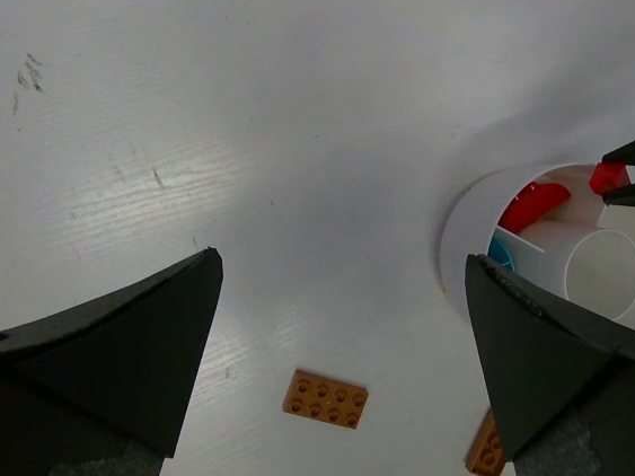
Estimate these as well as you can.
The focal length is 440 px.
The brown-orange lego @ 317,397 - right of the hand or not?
No.

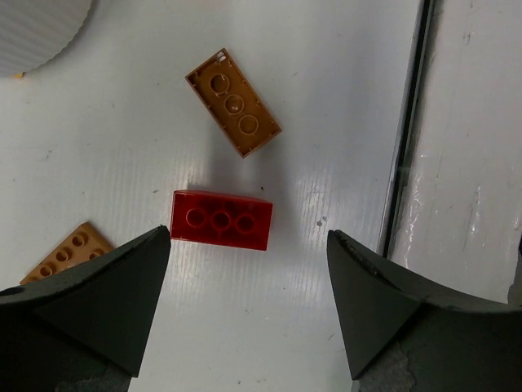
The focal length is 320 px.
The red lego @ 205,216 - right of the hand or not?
No.

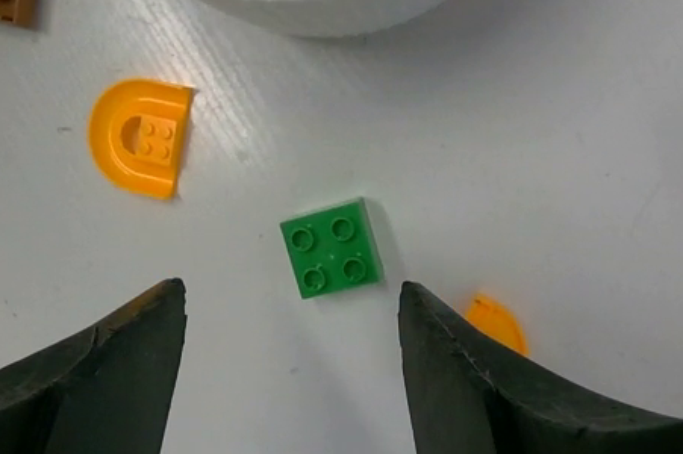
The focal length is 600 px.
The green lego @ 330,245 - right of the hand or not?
Yes.

